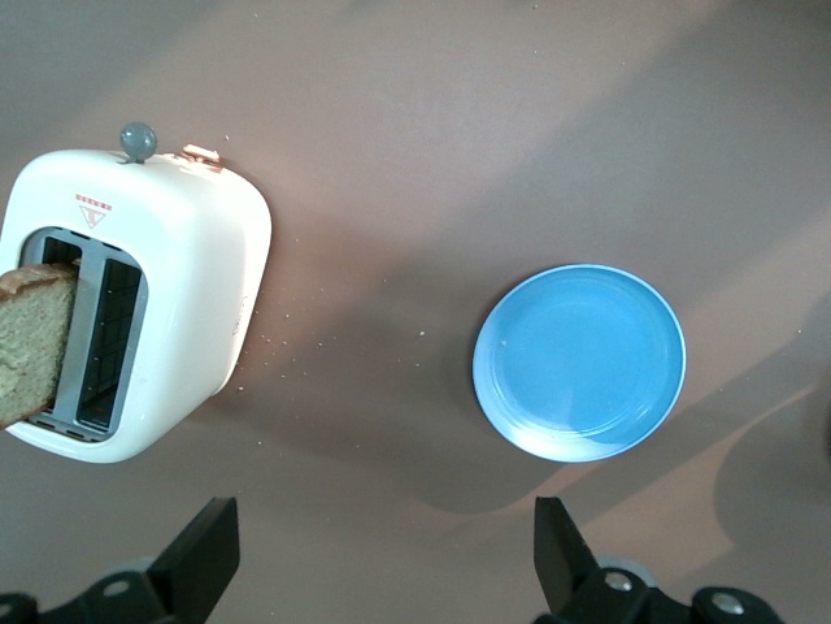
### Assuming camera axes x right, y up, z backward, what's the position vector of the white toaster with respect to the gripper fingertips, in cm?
(-15.4, 11.7, -15.8)

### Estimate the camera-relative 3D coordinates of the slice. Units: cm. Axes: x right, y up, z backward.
(-24.3, 1.6, -31.5)

